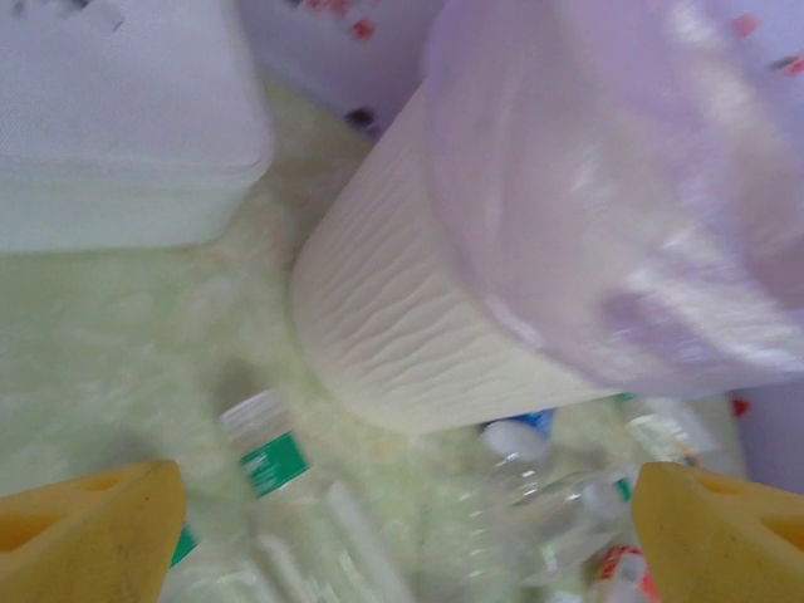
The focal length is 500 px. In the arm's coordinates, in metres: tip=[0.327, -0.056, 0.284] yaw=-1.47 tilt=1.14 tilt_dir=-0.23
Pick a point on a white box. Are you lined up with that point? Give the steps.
White box: pixel (138, 138)
Spot straight below the gripper: (143, 534)
Error right in the picture ≈ -0.071 m
Error up in the picture ≈ 0.201 m
Picture right, in the arm's axes = (cos(yaw), sin(yaw)) = (cos(-1.47), sin(-1.47)) = (0.101, -0.995)
Picture up, in the arm's axes = (-sin(yaw), cos(yaw)) = (0.995, 0.101)
Move = error right × picture right + error up × picture up = -0.071 × (0.101, -0.995) + 0.201 × (0.995, 0.101) = (0.193, 0.091) m
Target = tip + move = (0.327, -0.056) + (0.193, 0.091) = (0.520, 0.035) m
Distance to move = √(0.193² + 0.091²) = 0.213 m
Lined up (within 0.02 m)? 0.213 ≥ 0.02, so no
